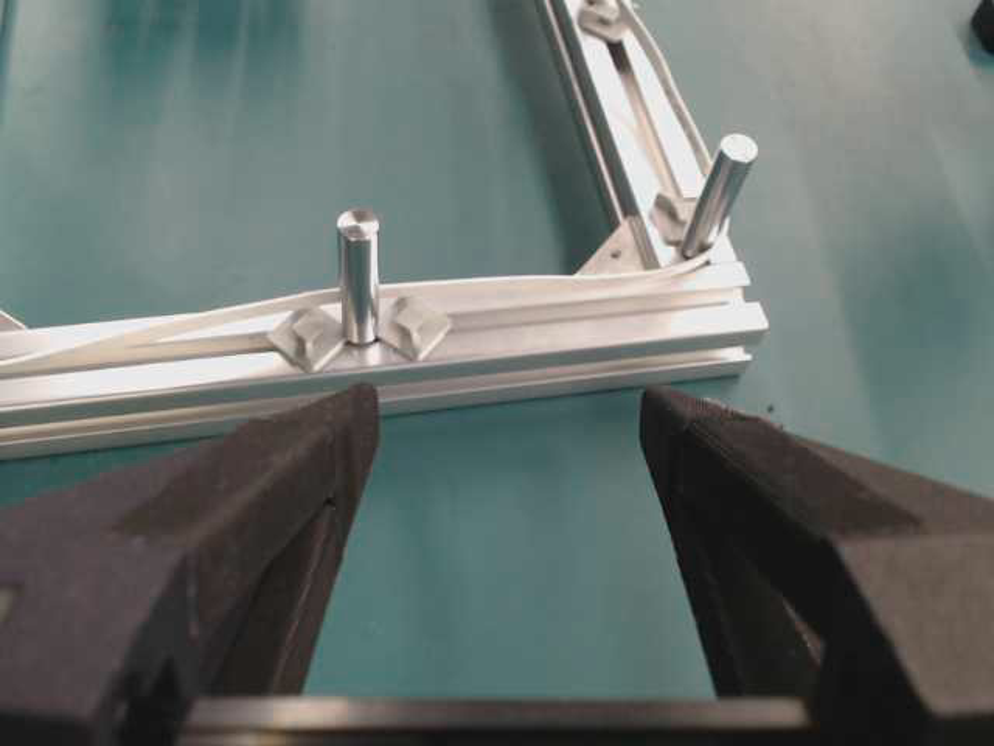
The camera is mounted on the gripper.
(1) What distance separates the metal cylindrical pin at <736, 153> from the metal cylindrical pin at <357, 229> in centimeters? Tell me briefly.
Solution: roughly 12.3 centimeters
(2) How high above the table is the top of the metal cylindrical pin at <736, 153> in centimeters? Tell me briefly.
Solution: Its top is 8.1 centimeters up.
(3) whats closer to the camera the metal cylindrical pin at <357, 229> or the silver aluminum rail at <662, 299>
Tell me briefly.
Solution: That would be the metal cylindrical pin.
